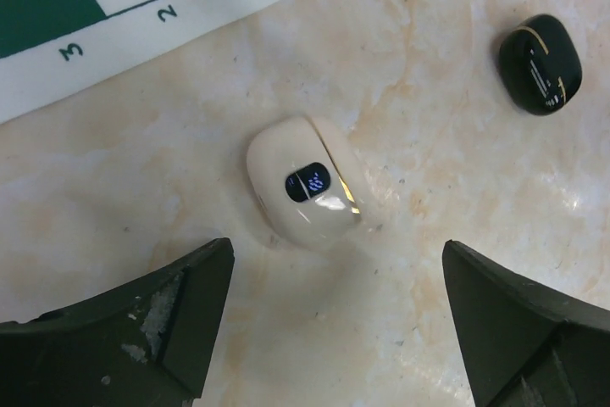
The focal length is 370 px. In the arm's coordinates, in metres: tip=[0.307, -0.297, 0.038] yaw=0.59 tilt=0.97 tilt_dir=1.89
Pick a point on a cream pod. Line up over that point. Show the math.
Cream pod: pixel (308, 191)
Spot straight below the gripper: (315, 247)
Gap right in the picture ≈ -0.012 m
Gap up in the picture ≈ 0.024 m
Picture right, in the arm's axes = (cos(yaw), sin(yaw)) = (cos(0.59), sin(0.59)) = (0.831, 0.556)
Picture up, in the arm's axes = (-sin(yaw), cos(yaw)) = (-0.556, 0.831)
Move = gap right × picture right + gap up × picture up = -0.012 × (0.831, 0.556) + 0.024 × (-0.556, 0.831) = (-0.023, 0.013) m
New position = tip + move = (0.307, -0.297) + (-0.023, 0.013) = (0.284, -0.284) m
Length of the move = √((-0.023)² + 0.013²) = 0.026 m
Lined up to begin with (within 0.02 m)? 0.026 ≥ 0.02, so no
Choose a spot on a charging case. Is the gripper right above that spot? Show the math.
Charging case: pixel (540, 64)
Spot straight below the gripper: (315, 247)
Gap right in the picture ≈ 0.120 m
Gap up in the picture ≈ 0.098 m
Picture right, in the arm's axes = (cos(yaw), sin(yaw)) = (cos(0.59), sin(0.59)) = (0.831, 0.556)
Picture up, in the arm's axes = (-sin(yaw), cos(yaw)) = (-0.556, 0.831)
Move = gap right × picture right + gap up × picture up = 0.120 × (0.831, 0.556) + 0.098 × (-0.556, 0.831) = (0.045, 0.148) m
New position = tip + move = (0.307, -0.297) + (0.045, 0.148) = (0.352, -0.149) m
Length of the move = √(0.045² + 0.148²) = 0.155 m
Lined up (within 0.02 m)? 0.155 ≥ 0.02, so no
